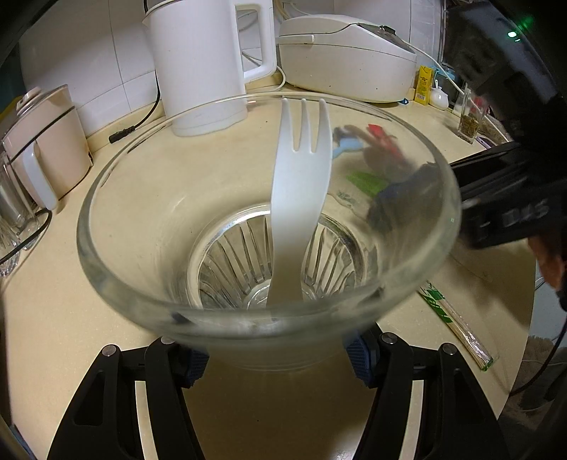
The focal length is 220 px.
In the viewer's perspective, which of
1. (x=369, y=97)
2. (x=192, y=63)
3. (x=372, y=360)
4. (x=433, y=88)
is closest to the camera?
(x=372, y=360)

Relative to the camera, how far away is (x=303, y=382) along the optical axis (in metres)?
0.098

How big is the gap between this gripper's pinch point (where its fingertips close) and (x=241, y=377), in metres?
0.054

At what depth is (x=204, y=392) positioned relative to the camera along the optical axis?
9.5 centimetres

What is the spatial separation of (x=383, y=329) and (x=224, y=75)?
35.3 cm

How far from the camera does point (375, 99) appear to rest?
0.344m

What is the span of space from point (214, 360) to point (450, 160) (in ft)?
1.264

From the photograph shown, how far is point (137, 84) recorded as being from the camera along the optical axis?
1.024 ft

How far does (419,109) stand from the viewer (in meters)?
0.416

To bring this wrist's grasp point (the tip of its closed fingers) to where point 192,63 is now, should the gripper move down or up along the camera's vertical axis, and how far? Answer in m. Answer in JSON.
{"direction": "up", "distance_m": 0.275}

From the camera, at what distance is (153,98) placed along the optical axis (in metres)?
0.361

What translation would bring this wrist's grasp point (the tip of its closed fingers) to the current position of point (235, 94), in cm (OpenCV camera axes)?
(-6.5, -26.2, 14.9)

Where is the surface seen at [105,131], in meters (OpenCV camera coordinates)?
(-0.383, -0.242, 0.326)

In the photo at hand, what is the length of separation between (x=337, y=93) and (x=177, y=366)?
493mm

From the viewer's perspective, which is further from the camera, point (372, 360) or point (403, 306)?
point (403, 306)

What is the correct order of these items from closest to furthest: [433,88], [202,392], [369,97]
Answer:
1. [202,392]
2. [369,97]
3. [433,88]

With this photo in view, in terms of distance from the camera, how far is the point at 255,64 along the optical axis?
0.445 meters

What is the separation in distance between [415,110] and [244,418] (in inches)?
25.14

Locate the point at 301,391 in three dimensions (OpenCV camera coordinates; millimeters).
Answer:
(13, 81, 95)

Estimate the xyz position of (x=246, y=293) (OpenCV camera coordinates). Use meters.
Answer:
(-0.020, 0.034, 0.133)

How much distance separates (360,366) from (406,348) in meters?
0.020

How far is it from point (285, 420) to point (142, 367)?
7.6 cm

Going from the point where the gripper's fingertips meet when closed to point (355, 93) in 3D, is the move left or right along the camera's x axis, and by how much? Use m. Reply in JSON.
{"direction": "right", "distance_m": 0.158}

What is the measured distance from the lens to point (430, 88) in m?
0.415

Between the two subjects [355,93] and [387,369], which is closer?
[387,369]

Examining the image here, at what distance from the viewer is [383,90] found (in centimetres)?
32.1
